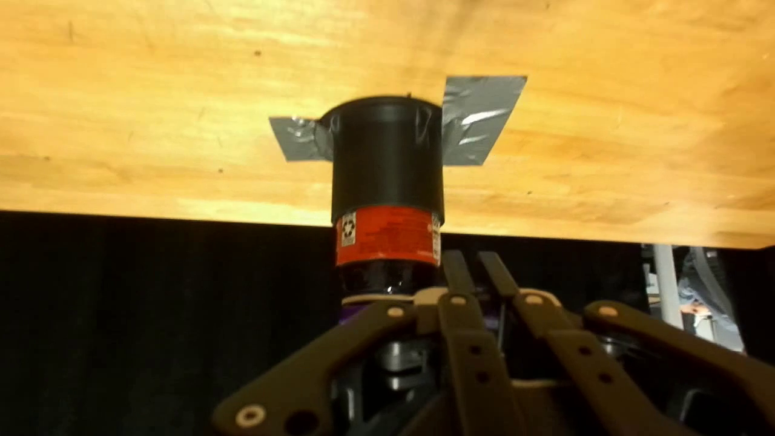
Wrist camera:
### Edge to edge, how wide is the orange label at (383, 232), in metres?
Approximately 0.033 m.

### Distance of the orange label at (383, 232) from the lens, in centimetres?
That's 27.3 cm.

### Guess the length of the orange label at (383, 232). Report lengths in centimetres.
I'd say 6.7 cm.

